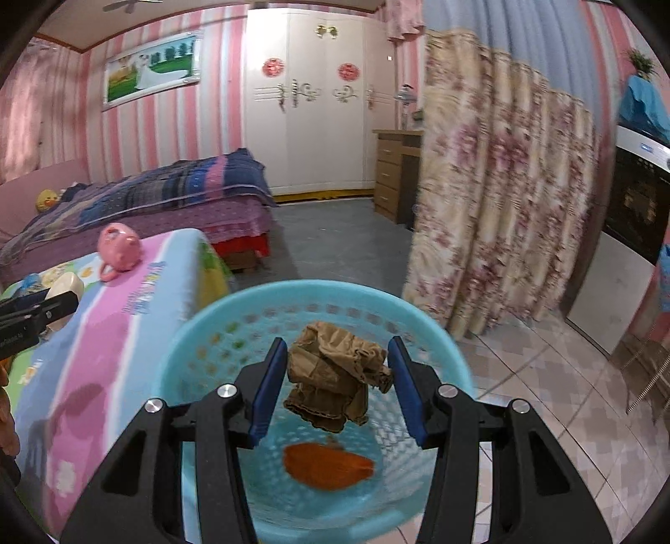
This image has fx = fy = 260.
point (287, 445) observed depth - 0.31 metres
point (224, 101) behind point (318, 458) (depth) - 1.96 metres
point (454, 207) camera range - 0.55 metres
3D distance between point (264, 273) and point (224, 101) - 2.34 metres
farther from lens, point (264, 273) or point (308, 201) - point (308, 201)
